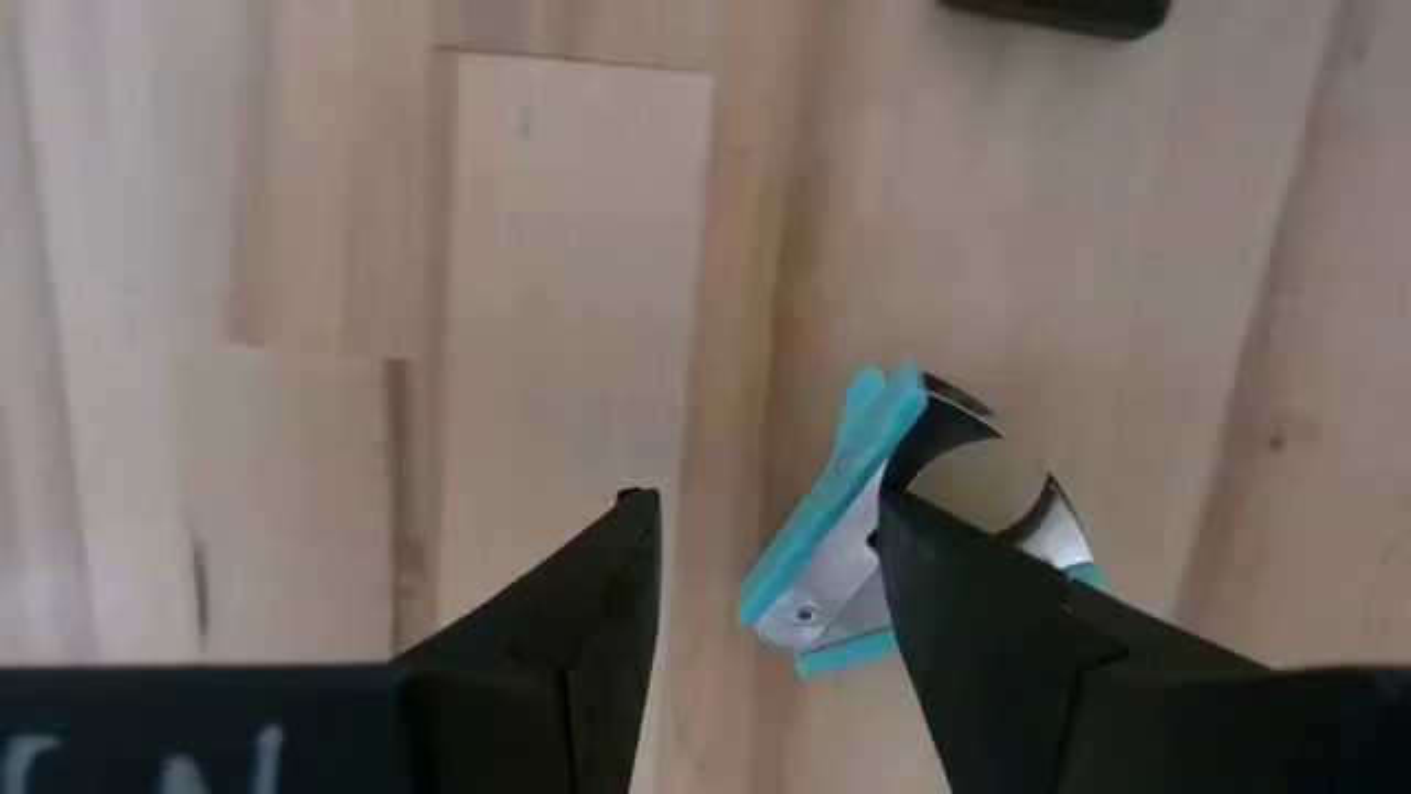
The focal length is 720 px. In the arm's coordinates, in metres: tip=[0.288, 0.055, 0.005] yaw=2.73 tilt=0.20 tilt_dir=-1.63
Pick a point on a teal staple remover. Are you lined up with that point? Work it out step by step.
Teal staple remover: pixel (834, 565)
Where the gripper would land: (775, 488)
Offset right in the image ≈ 0.009 m
Offset up in the image ≈ -0.009 m
Image right, in the arm's axes = (cos(yaw), sin(yaw)) = (cos(2.73), sin(2.73)) = (-0.916, 0.400)
Image up, in the arm's axes = (-sin(yaw), cos(yaw)) = (-0.400, -0.916)
Move = offset right × image right + offset up × image up = 0.009 × (-0.916, 0.400) + (-0.009) × (-0.400, -0.916) = (-0.005, 0.012) m
Target = tip + move = (0.288, 0.055) + (-0.005, 0.012) = (0.283, 0.067) m
Distance to move = √((-0.005)² + 0.012²) = 0.013 m
Lined up (within 0.02 m)? 0.013 < 0.02, so yes
